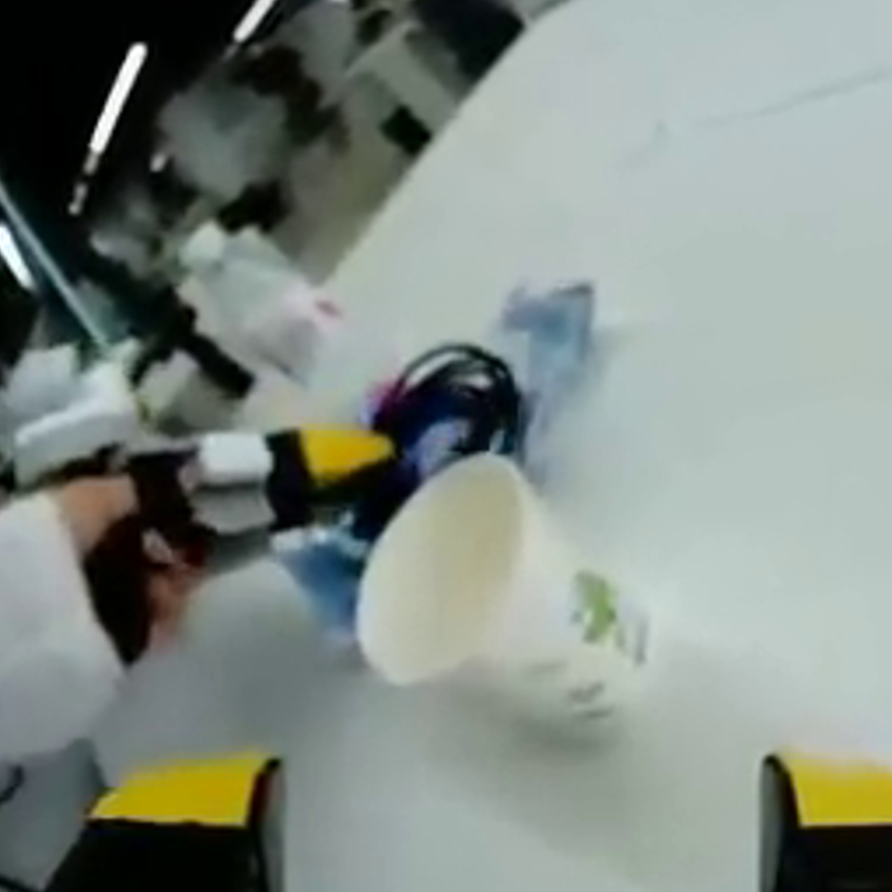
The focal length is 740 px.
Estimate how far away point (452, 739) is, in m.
0.273
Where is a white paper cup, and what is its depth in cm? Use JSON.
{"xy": [550, 627], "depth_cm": 19.1}
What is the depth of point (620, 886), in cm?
18.6
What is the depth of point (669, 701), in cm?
21.9
